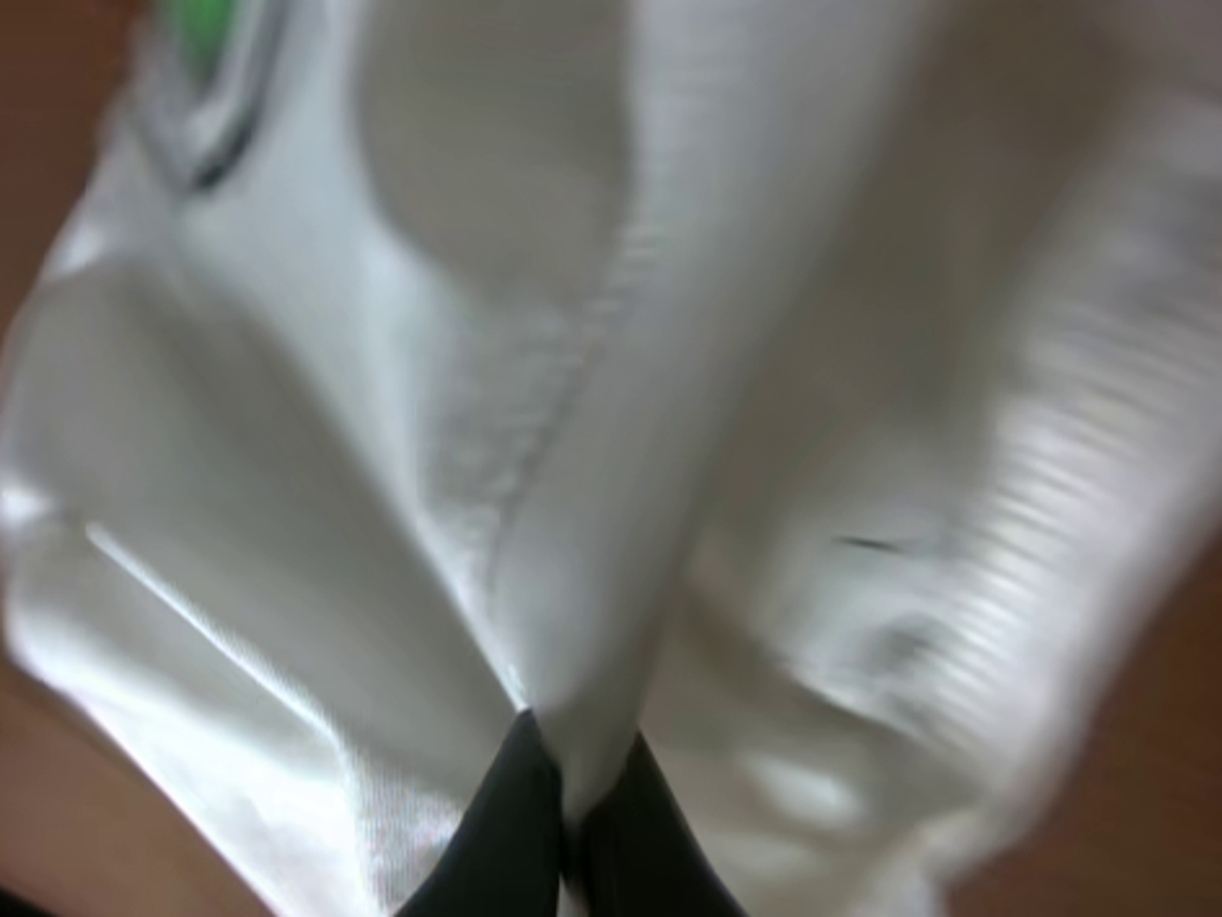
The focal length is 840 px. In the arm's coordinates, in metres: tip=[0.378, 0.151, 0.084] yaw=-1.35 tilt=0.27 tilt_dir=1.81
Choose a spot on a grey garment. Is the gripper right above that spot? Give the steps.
Grey garment: at (700, 374)
Where the gripper would land: (689, 468)
Gap right in the image ≈ 0.000 m
Gap up in the image ≈ 0.019 m
Image right, in the arm's axes = (cos(yaw), sin(yaw)) = (cos(-1.35), sin(-1.35)) = (0.219, -0.976)
Image up, in the arm's axes = (-sin(yaw), cos(yaw)) = (0.976, 0.219)
Move = gap right × image right + gap up × image up = 0.000 × (0.219, -0.976) + 0.019 × (0.976, 0.219) = (0.019, 0.004) m
Target = tip + move = (0.378, 0.151) + (0.019, 0.004) = (0.397, 0.155) m
Length of the move = √(0.019² + 0.004²) = 0.019 m
Lined up (within 0.02 m)? 0.019 < 0.02, so yes
